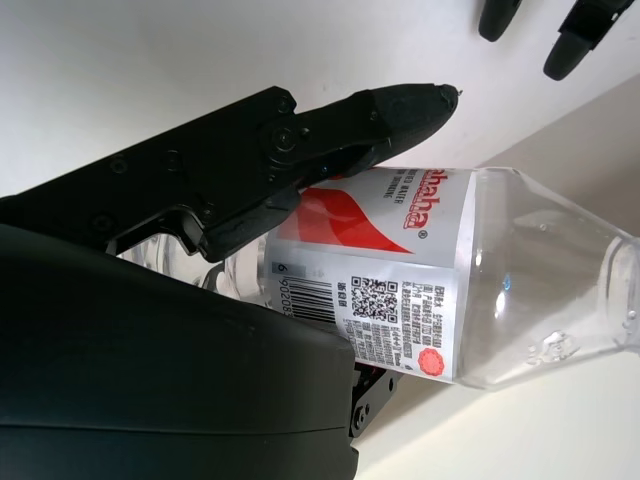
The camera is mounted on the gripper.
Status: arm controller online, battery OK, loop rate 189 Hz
Q1. Which is nearer in depth, point column 305, row 310 or point column 232, row 435? Tell me briefly.
A1. Point column 232, row 435 is nearer the lens.

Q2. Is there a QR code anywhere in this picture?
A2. Yes, there is a QR code in the picture.

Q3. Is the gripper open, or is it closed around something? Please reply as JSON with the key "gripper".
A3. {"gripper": "closed around something"}

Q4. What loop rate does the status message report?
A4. The status message reports a loop rate of 189 Hz.

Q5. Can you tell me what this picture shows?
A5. A black robotic hand is holding a clear plastic water bottle with a red and silver-white label, against a pale background.

Q6. For this image, determine the depth of the red-and-white label at column 390, row 259. [inches] Tell me briefly.
A6. Looks like 3.6in.

Q7. Calculate the distance from the red-and-white label at column 390, row 259 to point column 181, row 314. [inches] Tell me briefly.
A7. Looks like 1.9in.

